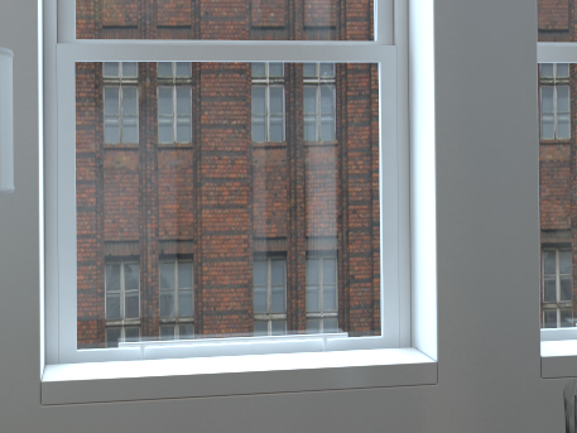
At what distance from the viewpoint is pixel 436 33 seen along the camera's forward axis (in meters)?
4.00

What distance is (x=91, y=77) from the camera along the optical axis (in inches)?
163

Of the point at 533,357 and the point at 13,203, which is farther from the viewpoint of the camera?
the point at 533,357

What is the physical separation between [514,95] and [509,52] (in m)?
0.16

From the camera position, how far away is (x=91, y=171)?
416 cm

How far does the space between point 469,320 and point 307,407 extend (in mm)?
663

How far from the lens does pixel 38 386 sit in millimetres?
3852

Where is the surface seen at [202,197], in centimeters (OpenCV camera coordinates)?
(-32, -7, 424)

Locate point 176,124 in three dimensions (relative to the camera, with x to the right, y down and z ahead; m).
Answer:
(-0.42, -0.35, 4.20)

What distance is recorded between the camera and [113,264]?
4200mm

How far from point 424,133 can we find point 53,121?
54.0 inches

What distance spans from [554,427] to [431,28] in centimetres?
154

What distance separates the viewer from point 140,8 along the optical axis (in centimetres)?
418

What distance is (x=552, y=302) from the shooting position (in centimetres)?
451

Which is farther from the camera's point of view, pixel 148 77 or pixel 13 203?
pixel 148 77

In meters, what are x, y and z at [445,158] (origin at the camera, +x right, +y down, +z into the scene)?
(0.57, -0.21, 4.04)

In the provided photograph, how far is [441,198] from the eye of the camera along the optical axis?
4.05 metres

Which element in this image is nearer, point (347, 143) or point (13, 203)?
point (13, 203)

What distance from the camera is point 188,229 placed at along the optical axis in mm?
4237

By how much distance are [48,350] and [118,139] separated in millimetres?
812

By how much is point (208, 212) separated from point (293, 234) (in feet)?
1.10
